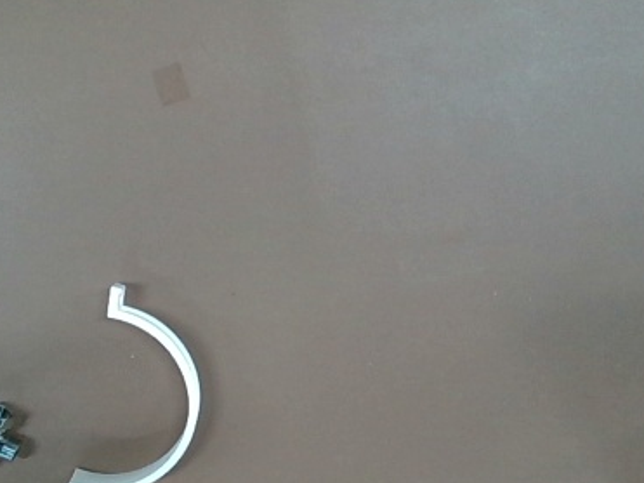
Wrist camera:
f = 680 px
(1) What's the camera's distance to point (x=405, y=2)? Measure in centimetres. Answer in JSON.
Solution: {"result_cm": 54.5}
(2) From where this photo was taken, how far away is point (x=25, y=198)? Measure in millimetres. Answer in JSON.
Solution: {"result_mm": 528}
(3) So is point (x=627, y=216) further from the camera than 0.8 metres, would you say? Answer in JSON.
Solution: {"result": false}
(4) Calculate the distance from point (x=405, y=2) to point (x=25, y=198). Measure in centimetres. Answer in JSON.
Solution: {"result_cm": 34.0}
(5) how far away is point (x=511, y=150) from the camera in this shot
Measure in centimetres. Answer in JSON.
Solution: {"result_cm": 56.3}
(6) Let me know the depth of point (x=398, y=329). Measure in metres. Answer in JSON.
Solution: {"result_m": 0.566}
